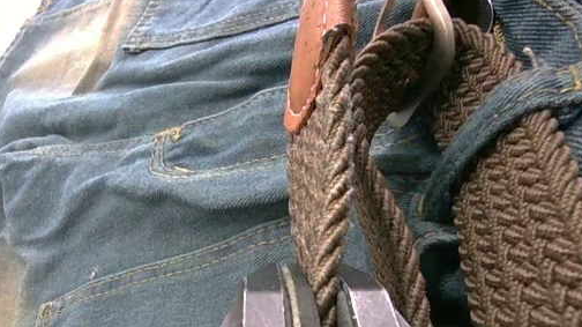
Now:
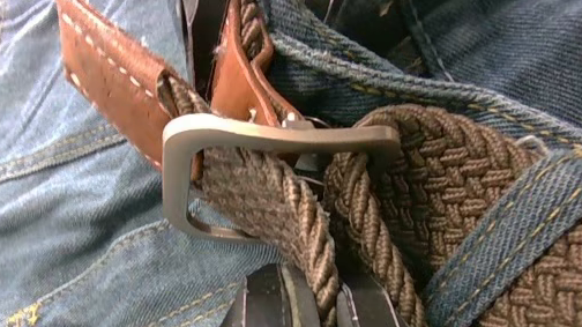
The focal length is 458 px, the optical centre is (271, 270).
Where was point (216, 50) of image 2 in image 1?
out of view
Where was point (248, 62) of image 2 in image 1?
out of view
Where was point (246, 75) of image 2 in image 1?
out of view
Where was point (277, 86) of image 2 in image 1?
out of view
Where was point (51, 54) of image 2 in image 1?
out of view
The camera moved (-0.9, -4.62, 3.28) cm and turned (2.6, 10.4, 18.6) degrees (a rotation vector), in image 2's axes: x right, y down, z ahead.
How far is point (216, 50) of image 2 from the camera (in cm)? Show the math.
In image 1: out of view, so can't triangulate
Depth by eye ≈ 10.4 cm
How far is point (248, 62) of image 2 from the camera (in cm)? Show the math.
In image 1: out of view, so can't triangulate
Depth by eye ≈ 9.0 cm
